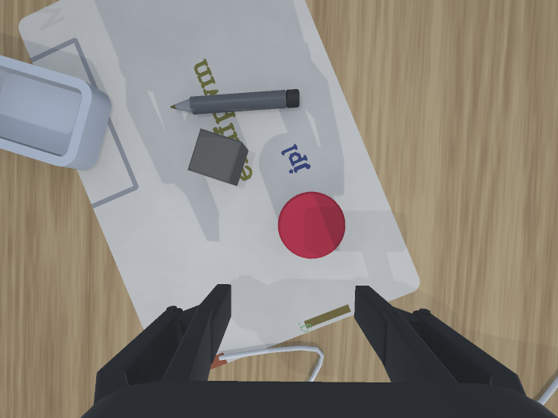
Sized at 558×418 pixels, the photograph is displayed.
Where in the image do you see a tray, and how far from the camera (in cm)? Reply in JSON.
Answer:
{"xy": [50, 115], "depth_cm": 18.2}

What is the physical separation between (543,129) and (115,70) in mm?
324

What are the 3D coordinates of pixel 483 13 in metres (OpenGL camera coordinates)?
(0.149, 0.142, -0.170)

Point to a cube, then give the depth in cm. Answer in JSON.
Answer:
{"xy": [218, 157], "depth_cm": 15.1}

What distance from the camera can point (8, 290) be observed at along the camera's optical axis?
7.49 inches

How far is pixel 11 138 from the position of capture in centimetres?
18.4

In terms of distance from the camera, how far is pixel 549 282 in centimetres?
17.2

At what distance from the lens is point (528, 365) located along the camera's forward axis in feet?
0.570

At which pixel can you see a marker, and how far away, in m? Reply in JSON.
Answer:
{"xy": [240, 101], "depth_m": 0.167}

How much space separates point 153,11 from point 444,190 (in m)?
0.259

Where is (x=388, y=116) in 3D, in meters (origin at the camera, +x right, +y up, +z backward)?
(0.082, 0.069, -0.174)

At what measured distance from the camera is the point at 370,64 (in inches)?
6.85

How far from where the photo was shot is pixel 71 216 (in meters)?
0.186

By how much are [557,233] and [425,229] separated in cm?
9.4

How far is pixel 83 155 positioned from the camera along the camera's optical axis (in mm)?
172

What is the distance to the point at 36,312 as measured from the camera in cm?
19.0

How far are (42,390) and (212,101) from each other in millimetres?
270

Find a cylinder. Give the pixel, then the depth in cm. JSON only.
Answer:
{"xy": [311, 224], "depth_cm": 14.3}
